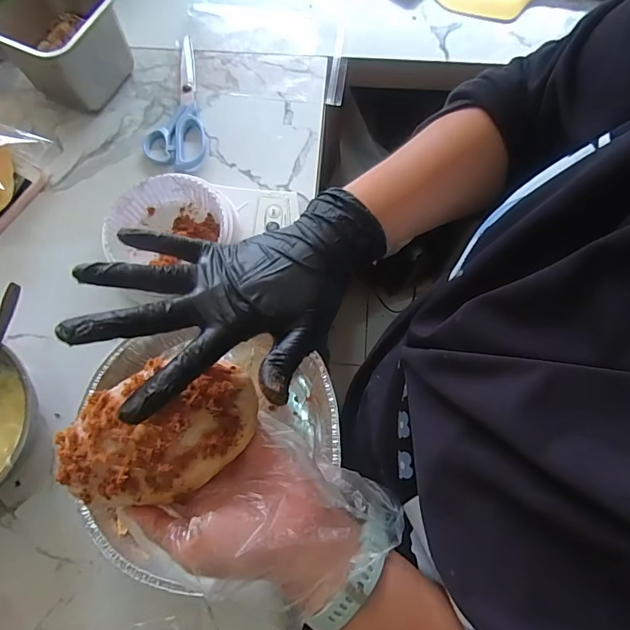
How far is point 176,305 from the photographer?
0.249 meters

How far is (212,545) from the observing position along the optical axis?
9.39 inches

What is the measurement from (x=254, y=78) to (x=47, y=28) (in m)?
0.250

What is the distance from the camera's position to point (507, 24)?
551 mm

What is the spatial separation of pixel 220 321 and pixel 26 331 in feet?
0.966

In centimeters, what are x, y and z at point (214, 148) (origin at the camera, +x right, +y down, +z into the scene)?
(-11.5, -19.0, 49.7)

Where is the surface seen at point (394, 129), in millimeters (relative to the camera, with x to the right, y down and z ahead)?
(134, -314, 735)

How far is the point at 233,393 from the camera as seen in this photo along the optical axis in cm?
27.7

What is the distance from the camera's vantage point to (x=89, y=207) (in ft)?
1.571

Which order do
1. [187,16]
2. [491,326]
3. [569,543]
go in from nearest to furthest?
[569,543] < [491,326] < [187,16]

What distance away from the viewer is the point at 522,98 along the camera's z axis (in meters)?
0.284

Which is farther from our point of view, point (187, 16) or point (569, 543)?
point (187, 16)

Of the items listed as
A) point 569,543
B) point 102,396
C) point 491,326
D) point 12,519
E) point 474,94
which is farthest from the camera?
point 12,519

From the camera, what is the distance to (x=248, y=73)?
1.757 feet

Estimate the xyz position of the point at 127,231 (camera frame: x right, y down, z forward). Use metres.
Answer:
(-0.113, -0.050, 0.262)

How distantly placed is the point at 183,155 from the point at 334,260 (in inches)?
12.15

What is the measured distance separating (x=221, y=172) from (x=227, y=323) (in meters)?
0.293

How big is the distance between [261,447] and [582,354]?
0.201 metres

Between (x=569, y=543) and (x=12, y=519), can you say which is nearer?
(x=569, y=543)

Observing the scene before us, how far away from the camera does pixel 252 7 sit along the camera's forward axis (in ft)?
1.862

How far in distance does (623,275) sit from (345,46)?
20.43 inches

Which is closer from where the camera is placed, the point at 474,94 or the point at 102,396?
the point at 102,396

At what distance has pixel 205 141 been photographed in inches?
19.69
